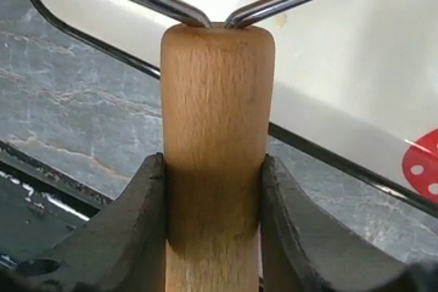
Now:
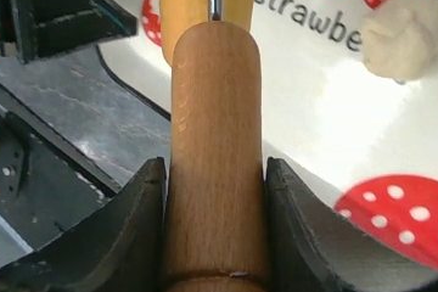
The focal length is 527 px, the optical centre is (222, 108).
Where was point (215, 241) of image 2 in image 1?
moved
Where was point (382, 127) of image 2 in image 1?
out of view
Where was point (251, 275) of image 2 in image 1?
moved
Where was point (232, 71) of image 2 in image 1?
moved
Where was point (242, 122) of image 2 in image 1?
moved
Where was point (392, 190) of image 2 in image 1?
out of view
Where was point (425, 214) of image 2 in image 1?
out of view
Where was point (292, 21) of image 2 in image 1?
out of view
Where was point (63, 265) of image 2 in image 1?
on the gripper
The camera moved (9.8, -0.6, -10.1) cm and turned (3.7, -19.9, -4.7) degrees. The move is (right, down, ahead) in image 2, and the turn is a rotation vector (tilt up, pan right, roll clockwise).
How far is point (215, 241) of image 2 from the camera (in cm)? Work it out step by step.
Same point in image 1: it moved, so can't triangulate
Depth ≈ 11.6 cm
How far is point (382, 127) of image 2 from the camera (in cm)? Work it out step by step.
Same point in image 1: out of view, so can't triangulate
Depth ≈ 28.6 cm
